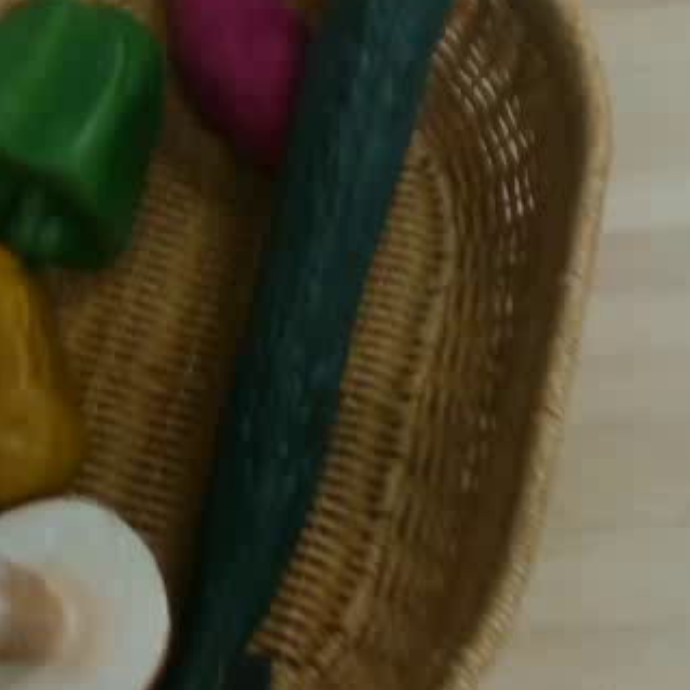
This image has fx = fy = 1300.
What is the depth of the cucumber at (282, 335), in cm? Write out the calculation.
True size ≈ 3.2 cm
Edges: (248, 326), (346, 354)
Size in the image = sqrt((346 - 248)^2 + (354 - 326)^2) = 102 px
Distance from the camera = focal length * true size / size in the image = 1300 * 3.2 / 102 = 40.8 cm
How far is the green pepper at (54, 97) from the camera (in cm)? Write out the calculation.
True size ≈ 8.7 cm
Edges: (15, 249), (80, 0)
Size in the image = sqrt((80 - 15)^2 + (249 - 0)^2) = 257 px
Distance from the camera = focal length * true size / size in the image = 1300 * 8.7 / 257 = 44.0 cm
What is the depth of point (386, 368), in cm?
45.5
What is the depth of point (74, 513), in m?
0.402
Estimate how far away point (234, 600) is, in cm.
40.7
